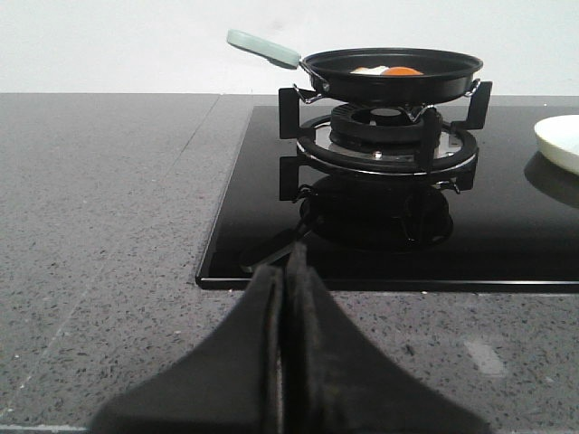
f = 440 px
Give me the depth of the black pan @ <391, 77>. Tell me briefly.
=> The black pan @ <391, 77> appears at a camera distance of 13.8 inches.
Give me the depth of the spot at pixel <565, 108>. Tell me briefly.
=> The spot at pixel <565, 108> appears at a camera distance of 24.8 inches.
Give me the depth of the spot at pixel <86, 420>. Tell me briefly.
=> The spot at pixel <86, 420> appears at a camera distance of 6.8 inches.
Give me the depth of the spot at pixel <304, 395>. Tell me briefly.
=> The spot at pixel <304, 395> appears at a camera distance of 2.9 inches.
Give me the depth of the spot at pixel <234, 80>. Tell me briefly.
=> The spot at pixel <234, 80> appears at a camera distance of 27.8 inches.
